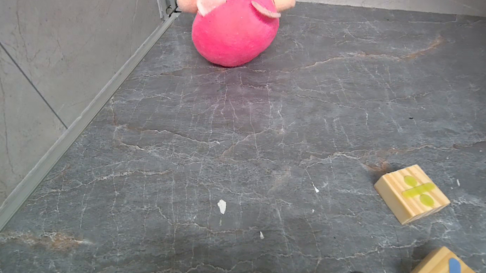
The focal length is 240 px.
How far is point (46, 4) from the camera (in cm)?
24.0
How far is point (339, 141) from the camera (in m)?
0.204
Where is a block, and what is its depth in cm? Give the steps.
Location: (413, 198)
Opposite edges: (390, 208), (430, 179)
Apparent span = √((430 - 390)² + (208 - 179)²) = 49 px
Physical span ≈ 3.3 cm
Distance from the camera = focal length × physical span / apparent span = 240 × 3.3 / 49 = 16.2 cm
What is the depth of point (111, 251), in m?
0.159
